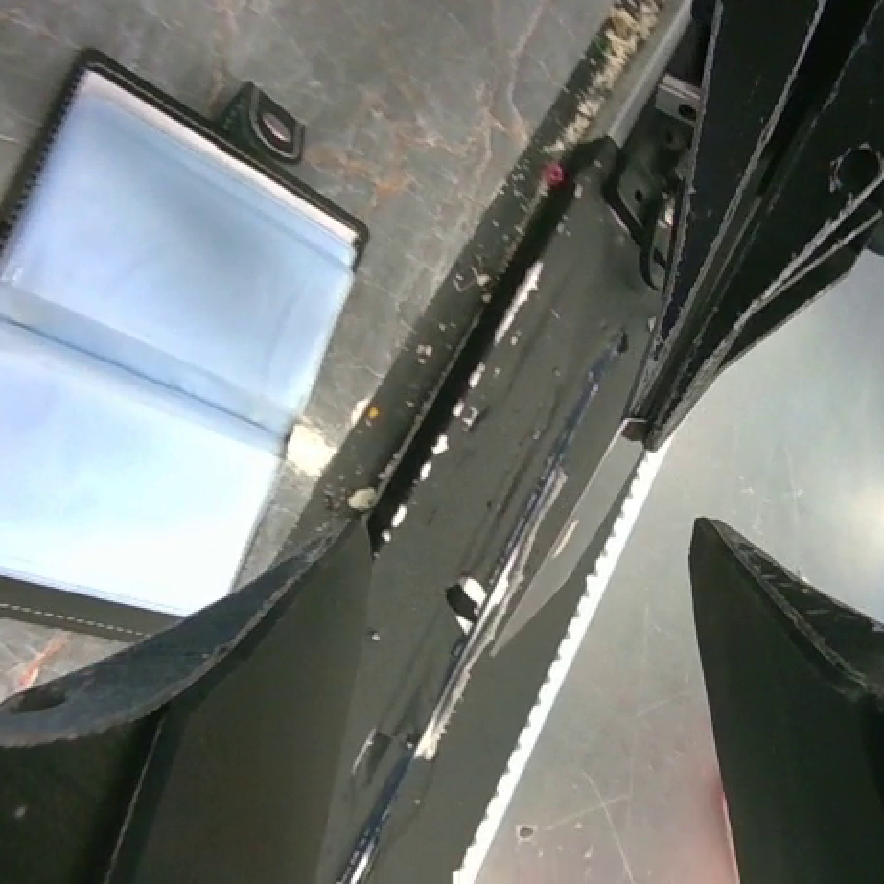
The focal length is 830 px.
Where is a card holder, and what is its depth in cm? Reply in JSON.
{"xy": [75, 466], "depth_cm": 23.4}
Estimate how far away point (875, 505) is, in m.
0.61
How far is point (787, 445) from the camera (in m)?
0.52
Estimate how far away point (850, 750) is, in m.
0.07
